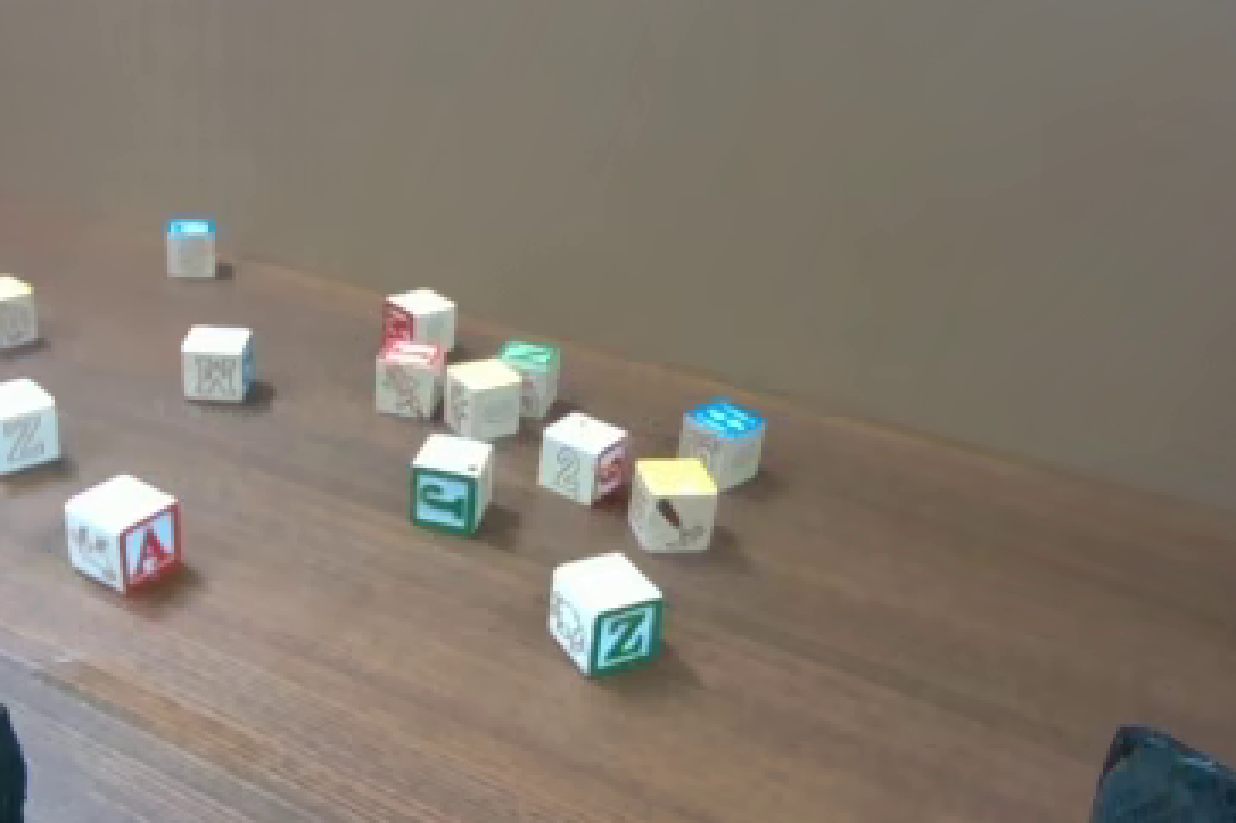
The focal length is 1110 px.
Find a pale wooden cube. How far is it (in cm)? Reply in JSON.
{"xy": [11, 431], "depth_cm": 48.2}
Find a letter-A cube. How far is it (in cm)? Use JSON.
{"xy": [117, 517], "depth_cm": 41.4}
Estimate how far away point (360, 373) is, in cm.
61.8
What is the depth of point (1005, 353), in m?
0.589
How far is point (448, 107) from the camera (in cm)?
67.7
